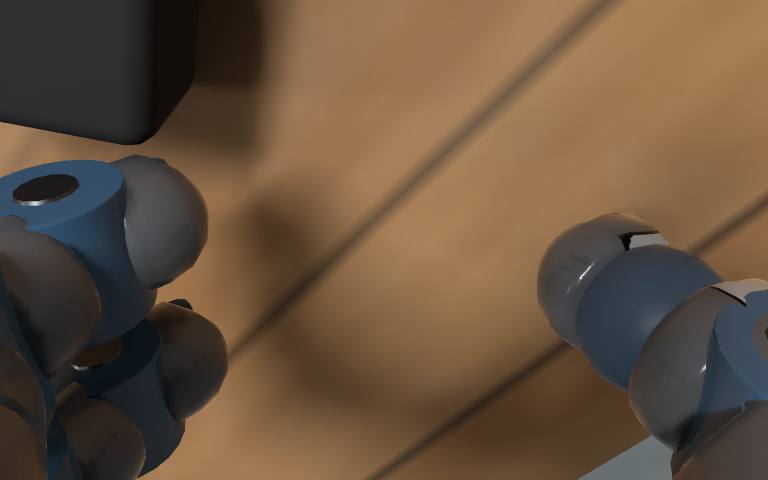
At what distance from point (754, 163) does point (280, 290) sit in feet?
0.40

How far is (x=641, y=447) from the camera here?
4.532ft

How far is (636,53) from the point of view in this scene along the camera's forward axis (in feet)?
0.44

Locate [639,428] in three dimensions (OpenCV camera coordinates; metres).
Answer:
(0.080, 0.059, 0.197)

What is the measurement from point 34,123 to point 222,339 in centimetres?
5.0

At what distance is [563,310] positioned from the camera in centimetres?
10.2

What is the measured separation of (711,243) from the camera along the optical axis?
160 millimetres

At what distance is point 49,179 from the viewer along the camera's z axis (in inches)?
3.59

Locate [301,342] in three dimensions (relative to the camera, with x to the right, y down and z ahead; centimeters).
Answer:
(-2.3, 2.9, 17.6)

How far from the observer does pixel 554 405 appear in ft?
0.63

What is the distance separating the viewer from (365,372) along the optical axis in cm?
18.3

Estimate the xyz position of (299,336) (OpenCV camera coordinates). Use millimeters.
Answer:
(-24, 27, 175)

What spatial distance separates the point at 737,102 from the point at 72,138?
0.15 m

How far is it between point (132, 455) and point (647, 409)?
0.08 metres

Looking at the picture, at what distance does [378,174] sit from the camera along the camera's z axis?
148 millimetres

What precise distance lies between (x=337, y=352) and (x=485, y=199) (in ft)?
0.20

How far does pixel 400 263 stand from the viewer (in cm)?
16.2

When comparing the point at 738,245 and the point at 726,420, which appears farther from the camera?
the point at 738,245

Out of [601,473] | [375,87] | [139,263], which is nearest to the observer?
[139,263]

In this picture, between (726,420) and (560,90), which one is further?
(560,90)

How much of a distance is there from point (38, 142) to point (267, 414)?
0.10 meters

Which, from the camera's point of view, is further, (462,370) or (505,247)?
(462,370)

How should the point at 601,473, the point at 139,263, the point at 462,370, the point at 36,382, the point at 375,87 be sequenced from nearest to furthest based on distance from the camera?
1. the point at 36,382
2. the point at 139,263
3. the point at 375,87
4. the point at 462,370
5. the point at 601,473
